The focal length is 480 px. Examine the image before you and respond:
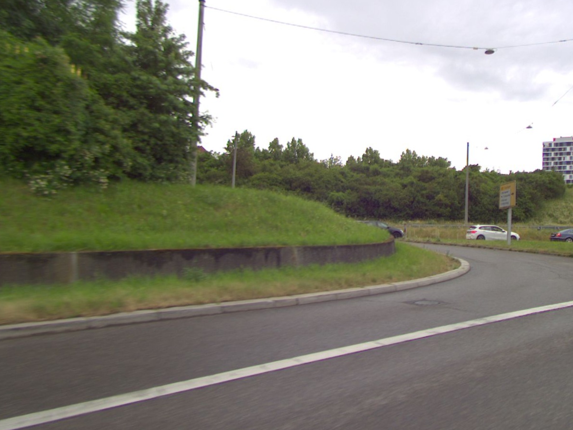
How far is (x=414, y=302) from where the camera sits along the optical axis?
8981 millimetres

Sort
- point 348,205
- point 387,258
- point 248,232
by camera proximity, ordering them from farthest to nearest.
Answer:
point 348,205 → point 387,258 → point 248,232

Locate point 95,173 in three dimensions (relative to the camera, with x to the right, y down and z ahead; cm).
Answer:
(-476, -99, 1265)

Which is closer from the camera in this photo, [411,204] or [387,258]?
[387,258]

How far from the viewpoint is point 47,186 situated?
12.0 meters

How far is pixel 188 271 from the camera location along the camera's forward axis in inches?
386

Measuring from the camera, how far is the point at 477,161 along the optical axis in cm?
7323

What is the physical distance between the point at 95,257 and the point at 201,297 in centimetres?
241

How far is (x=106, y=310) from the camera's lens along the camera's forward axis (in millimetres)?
7446

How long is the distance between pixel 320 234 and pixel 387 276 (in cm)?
313

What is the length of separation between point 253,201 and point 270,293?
6.67m

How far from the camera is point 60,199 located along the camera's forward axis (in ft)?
39.1

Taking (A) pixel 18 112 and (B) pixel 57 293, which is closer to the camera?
(B) pixel 57 293

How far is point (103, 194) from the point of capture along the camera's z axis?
41.6 ft

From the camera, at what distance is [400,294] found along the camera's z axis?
10071 mm

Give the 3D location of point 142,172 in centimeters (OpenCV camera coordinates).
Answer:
(-421, -120, 1471)

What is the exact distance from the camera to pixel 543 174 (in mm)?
64849

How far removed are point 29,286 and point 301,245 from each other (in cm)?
595

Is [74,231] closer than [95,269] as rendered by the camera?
No

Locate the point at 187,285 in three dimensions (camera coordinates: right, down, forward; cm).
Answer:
(-181, 126, 904)

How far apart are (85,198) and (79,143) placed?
63.2 inches

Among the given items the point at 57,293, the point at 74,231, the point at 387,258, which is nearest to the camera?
the point at 57,293

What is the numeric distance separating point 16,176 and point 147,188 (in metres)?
3.09
